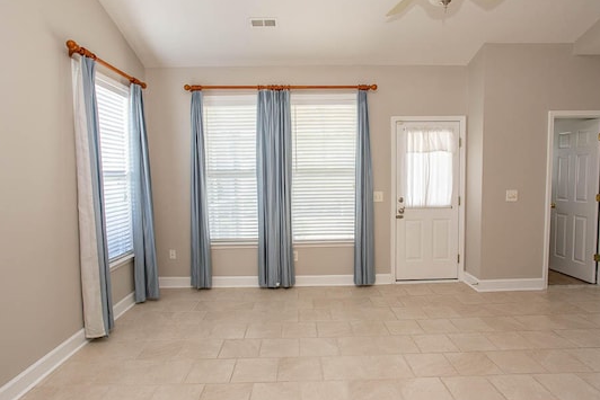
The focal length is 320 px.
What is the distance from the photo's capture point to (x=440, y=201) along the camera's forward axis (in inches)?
169

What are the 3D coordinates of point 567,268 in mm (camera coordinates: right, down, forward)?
(3824, 981, 4437)

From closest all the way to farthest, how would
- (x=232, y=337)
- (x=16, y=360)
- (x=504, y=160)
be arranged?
(x=16, y=360) < (x=232, y=337) < (x=504, y=160)

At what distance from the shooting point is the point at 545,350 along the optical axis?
259cm

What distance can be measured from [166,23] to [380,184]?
3166mm

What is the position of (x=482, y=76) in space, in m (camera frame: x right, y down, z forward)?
(2.25, -1.53, 3.86)

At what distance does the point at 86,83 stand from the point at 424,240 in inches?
165

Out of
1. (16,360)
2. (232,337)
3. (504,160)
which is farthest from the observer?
(504,160)

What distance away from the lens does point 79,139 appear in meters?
2.77

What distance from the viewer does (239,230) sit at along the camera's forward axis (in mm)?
4320

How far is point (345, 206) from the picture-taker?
431 centimetres

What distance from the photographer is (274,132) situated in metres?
4.07

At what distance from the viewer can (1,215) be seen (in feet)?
6.97

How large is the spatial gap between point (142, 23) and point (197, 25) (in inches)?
23.3

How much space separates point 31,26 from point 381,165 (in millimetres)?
3682

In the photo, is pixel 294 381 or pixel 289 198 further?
pixel 289 198

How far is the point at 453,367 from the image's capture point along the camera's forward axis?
94.3 inches

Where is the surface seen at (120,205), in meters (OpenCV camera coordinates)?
(-2.01, 0.06, 3.61)

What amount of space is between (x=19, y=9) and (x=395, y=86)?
12.3ft

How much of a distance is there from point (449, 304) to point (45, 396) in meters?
3.71

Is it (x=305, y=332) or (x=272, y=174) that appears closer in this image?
(x=305, y=332)

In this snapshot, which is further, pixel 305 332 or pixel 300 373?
pixel 305 332

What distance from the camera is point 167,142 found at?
13.8 ft
